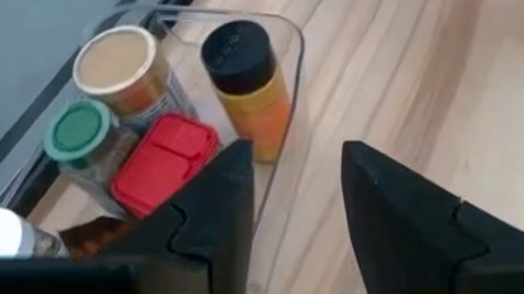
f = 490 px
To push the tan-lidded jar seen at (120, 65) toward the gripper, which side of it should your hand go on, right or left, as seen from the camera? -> left
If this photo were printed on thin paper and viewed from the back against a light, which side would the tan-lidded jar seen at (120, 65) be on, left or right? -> right
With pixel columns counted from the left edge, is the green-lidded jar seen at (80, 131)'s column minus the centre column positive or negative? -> negative
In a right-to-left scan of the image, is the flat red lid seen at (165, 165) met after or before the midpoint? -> after
